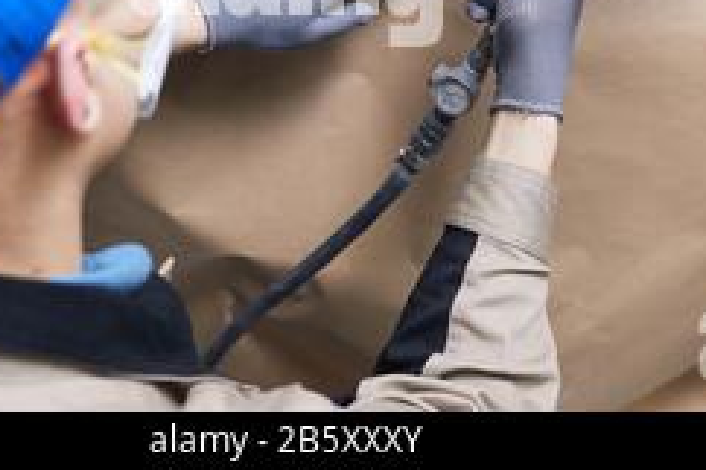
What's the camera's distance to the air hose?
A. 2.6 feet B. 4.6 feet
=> B.
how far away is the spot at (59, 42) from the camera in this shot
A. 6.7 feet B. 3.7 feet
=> B.
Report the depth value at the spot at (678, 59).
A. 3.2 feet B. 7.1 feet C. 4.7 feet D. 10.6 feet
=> C.
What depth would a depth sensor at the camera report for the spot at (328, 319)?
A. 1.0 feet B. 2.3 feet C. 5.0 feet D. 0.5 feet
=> C.
